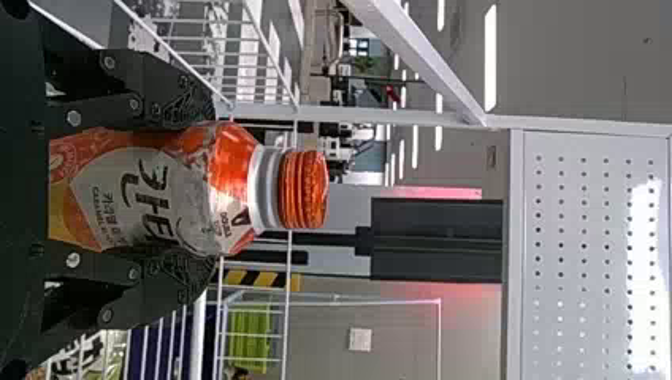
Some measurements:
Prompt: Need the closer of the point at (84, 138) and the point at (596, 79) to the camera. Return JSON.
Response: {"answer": "point at (84, 138)"}

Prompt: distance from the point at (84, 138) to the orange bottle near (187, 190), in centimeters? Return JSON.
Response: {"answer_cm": 5.2}

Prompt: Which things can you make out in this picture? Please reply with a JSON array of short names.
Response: ["bottle", "black gripper fingers", "white wire rack", "white perforated panel", "ceiling lights", "wall"]

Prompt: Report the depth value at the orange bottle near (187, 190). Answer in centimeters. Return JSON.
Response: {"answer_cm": 12.1}

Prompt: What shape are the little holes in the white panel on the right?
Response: The holes are round.

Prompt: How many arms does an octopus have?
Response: Eight arms

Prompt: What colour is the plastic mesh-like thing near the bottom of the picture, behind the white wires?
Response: It is a bright yellow-green.

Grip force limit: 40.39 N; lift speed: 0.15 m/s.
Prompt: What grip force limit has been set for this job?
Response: The grip force limit is 40.39 N.

